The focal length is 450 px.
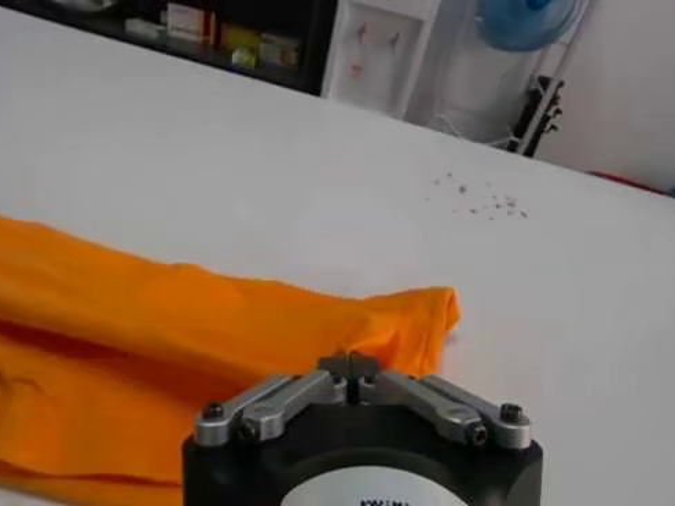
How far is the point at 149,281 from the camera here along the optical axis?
0.957 ft

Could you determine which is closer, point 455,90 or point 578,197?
point 578,197

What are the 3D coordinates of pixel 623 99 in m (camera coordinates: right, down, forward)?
(1.113, -0.597, 1.772)

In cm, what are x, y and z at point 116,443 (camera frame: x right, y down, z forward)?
(-10.8, 9.3, 21.6)

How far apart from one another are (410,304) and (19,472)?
228 mm

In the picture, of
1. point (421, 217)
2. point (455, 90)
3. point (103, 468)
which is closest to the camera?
point (103, 468)

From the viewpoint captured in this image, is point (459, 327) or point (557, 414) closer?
point (557, 414)

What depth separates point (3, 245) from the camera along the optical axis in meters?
0.29

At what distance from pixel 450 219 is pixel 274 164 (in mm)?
185

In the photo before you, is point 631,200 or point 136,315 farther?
point 631,200

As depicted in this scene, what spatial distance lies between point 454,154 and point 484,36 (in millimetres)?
1083

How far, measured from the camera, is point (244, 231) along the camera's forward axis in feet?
1.19

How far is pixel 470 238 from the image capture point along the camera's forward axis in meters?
0.43

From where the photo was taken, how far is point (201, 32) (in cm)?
175.2

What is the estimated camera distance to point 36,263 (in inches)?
11.13

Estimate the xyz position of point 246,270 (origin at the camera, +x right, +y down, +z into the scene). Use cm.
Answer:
(-6.7, 1.3, 33.0)

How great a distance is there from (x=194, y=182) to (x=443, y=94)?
1.68 m

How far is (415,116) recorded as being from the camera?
191.9 cm

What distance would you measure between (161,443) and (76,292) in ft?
0.37

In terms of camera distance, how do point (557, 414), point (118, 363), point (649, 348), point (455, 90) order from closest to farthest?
point (118, 363), point (557, 414), point (649, 348), point (455, 90)

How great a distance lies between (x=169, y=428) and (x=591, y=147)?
2096 mm

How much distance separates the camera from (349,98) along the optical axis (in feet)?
5.19

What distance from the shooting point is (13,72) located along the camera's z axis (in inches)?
19.30
